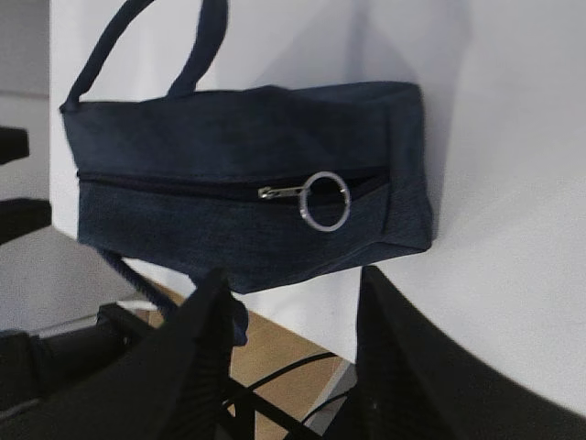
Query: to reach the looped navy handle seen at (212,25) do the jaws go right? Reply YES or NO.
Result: NO
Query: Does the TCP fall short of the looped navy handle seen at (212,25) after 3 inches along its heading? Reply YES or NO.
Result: YES
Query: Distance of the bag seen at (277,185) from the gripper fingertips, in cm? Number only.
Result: 11.5
